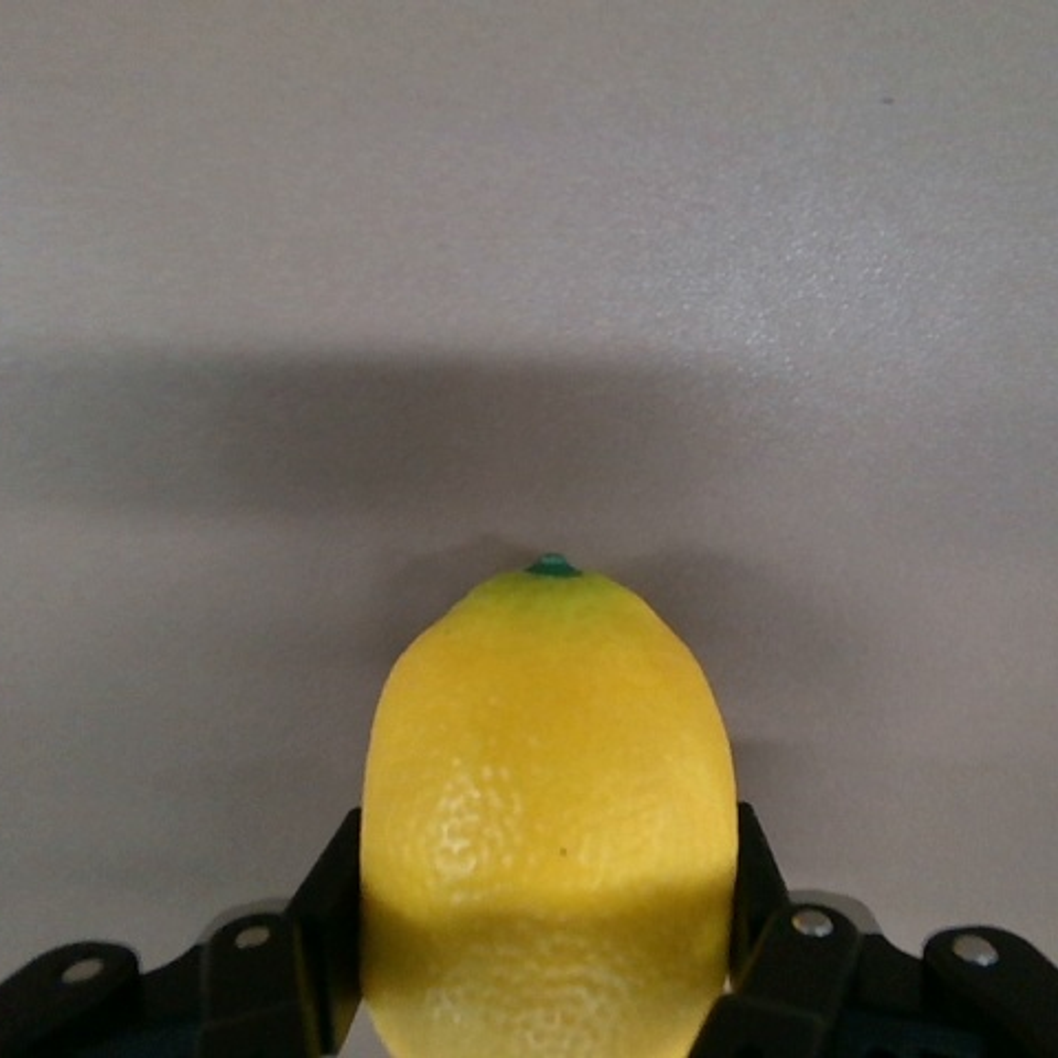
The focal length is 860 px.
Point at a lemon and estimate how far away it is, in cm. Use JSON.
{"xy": [549, 838], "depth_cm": 11.8}
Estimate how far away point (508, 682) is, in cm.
12.8
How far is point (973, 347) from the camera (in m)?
0.152
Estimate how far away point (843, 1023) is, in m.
0.098
